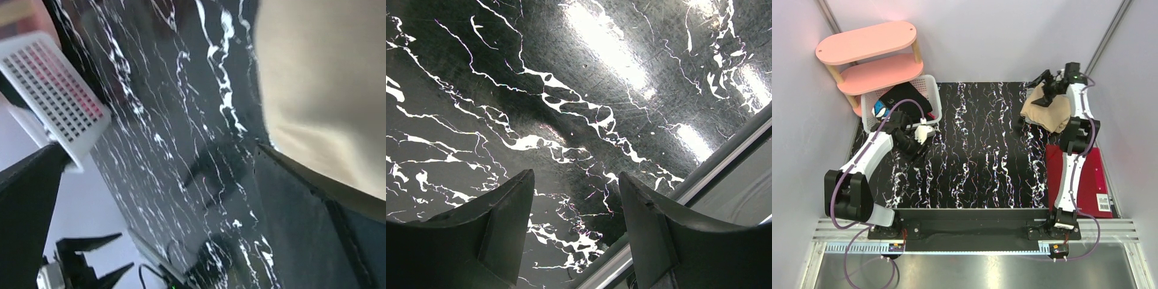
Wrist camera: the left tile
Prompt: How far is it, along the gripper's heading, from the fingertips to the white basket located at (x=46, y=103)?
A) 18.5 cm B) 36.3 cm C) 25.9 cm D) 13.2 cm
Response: C)

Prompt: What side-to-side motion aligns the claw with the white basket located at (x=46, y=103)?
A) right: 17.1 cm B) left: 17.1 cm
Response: B)

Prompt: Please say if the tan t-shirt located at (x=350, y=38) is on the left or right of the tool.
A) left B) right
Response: B)

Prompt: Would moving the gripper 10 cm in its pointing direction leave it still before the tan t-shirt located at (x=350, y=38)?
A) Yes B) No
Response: B)

